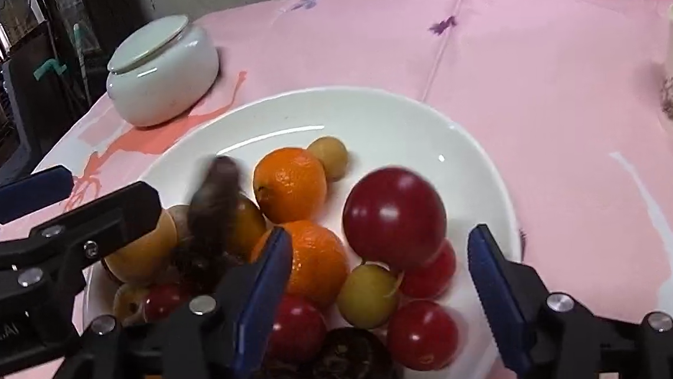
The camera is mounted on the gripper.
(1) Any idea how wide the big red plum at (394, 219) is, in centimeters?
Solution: I'd put it at 4.1 cm.
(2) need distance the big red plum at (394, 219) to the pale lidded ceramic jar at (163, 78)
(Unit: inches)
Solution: About 11.9 in, straight-line.
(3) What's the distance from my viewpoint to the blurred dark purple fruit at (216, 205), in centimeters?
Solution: Somewhere near 14.2 cm.
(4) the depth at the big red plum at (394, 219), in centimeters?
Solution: 12.9 cm from the camera.
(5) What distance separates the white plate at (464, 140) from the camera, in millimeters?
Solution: Approximately 199 mm.
